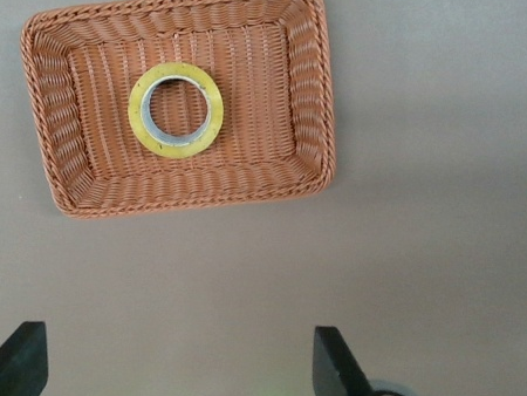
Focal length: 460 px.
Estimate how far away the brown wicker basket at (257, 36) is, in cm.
53.4
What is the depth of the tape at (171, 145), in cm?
55.2
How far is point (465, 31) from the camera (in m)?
0.57
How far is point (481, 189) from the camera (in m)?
0.61
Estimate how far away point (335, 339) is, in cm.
13.9
